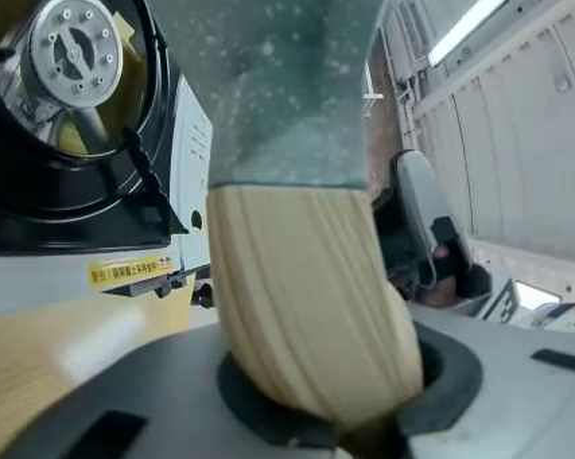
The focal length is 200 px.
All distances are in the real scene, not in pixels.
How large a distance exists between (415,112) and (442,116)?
0.508 metres

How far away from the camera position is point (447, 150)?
2084mm

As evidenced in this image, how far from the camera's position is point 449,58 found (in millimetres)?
1474

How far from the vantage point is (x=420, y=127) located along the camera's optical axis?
258.5 cm

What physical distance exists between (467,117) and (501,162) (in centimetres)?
75.6

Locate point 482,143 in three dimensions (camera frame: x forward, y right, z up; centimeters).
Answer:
(145.4, 216.8, 91.8)

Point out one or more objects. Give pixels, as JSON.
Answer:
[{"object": "black burner", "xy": [70, 65]}, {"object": "handle", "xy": [306, 306]}]

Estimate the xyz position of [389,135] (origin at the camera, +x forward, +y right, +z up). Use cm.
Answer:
(272.6, 160.9, 151.3)

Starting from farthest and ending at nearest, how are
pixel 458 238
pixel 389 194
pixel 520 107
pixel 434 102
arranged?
1. pixel 434 102
2. pixel 520 107
3. pixel 389 194
4. pixel 458 238

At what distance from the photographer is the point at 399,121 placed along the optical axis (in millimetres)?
2648

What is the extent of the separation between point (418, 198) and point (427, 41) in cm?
357.2

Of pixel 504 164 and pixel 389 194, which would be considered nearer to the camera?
pixel 389 194

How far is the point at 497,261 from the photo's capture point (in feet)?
4.950

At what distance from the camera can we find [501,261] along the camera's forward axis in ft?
4.739

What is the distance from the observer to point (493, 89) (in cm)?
106.1

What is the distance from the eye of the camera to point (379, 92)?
2581 mm

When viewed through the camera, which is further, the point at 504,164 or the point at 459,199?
the point at 459,199

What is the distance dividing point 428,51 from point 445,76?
442 mm
